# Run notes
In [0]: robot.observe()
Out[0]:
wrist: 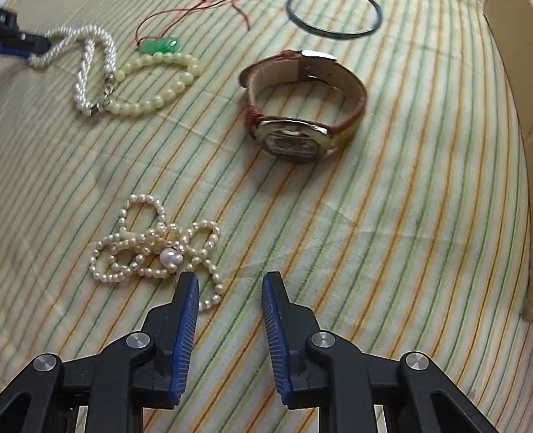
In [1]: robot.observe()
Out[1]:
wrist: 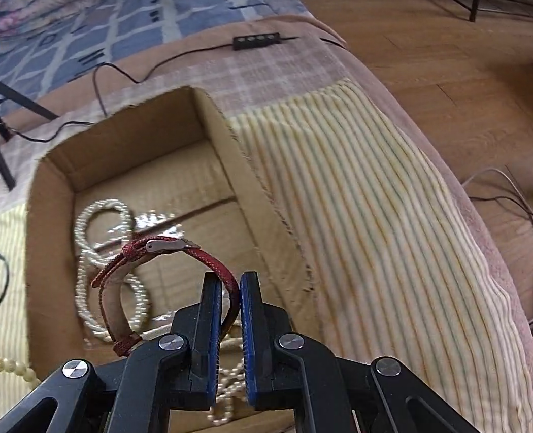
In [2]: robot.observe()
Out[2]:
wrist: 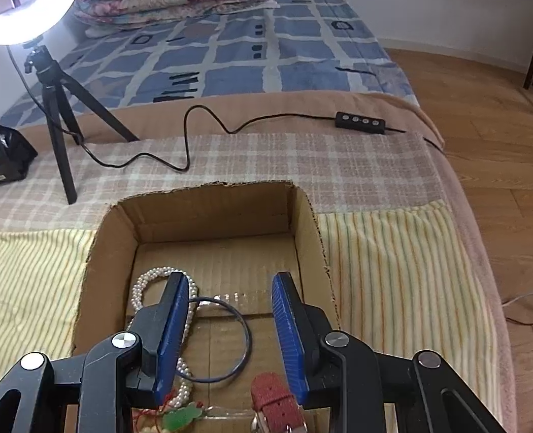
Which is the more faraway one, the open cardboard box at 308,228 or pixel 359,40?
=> pixel 359,40
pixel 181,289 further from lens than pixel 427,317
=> Nope.
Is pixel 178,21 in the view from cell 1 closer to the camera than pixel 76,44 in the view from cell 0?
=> Nope.
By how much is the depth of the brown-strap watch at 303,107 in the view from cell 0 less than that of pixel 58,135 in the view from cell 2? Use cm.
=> 16.2
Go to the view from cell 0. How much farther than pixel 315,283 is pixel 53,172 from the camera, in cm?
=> 3.0
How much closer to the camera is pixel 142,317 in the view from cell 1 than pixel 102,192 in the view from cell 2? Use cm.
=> 14.9
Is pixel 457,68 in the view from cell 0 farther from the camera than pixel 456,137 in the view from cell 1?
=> Nope.
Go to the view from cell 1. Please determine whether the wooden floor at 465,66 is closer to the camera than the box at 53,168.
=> Nope.
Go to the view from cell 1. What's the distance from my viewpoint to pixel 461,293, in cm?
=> 19.6
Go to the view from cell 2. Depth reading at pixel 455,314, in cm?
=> 22.8
